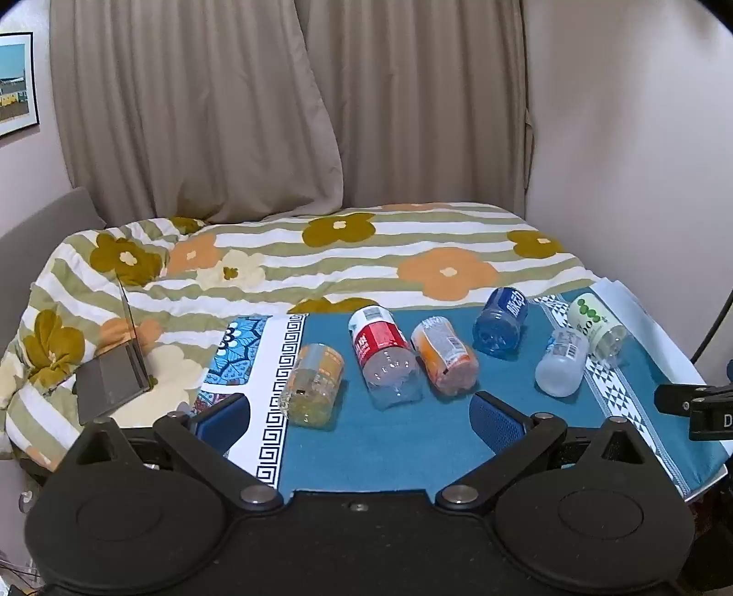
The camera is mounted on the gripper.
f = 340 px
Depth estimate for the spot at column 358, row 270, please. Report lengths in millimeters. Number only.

979

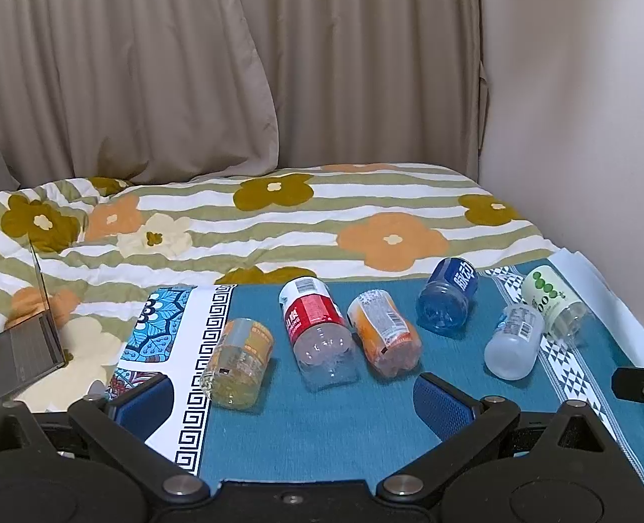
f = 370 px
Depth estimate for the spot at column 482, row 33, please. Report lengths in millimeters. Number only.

1209

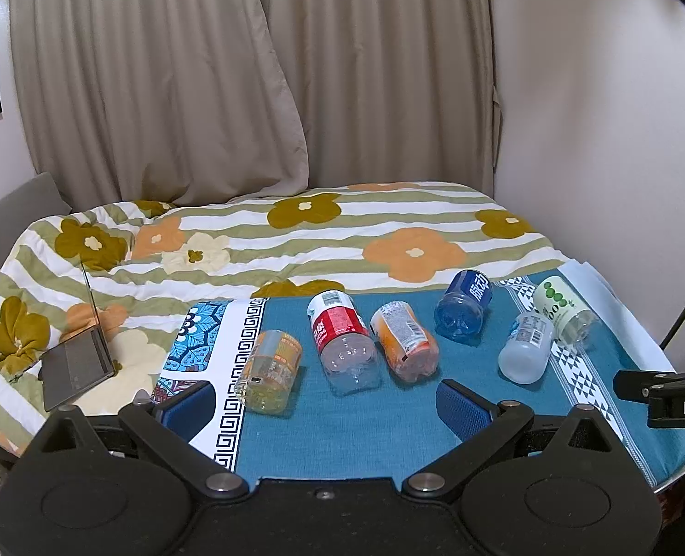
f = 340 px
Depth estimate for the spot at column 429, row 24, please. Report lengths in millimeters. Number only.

1119

